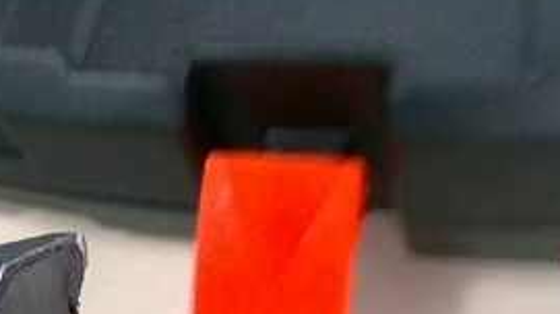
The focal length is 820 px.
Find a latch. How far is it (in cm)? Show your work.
Pixel: (282, 251)
Opposite edges: (195, 248), (356, 264)
Apparent size = √((356 - 195)² + (264 - 248)²) = 162 px
Real size ≈ 2.8 cm
Depth = focal length · real size / apparent size = 820 · 2.8 / 162 = 14.2 cm
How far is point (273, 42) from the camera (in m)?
0.14
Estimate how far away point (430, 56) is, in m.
0.13
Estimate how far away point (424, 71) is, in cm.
13.0
